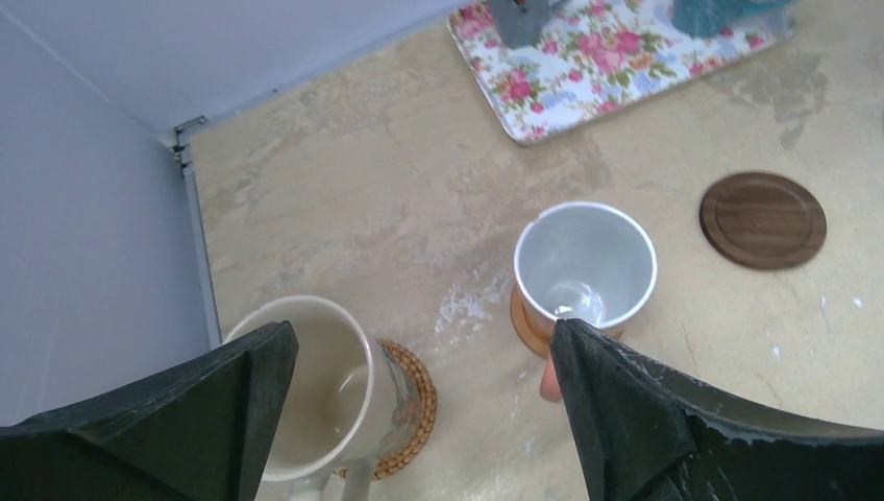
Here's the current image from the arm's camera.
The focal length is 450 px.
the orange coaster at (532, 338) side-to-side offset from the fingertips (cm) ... 7.3 right
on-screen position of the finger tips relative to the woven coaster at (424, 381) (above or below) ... above
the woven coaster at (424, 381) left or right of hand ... left
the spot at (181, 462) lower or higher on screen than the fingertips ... lower
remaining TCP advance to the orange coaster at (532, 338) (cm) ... 10.8
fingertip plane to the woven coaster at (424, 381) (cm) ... 8.4
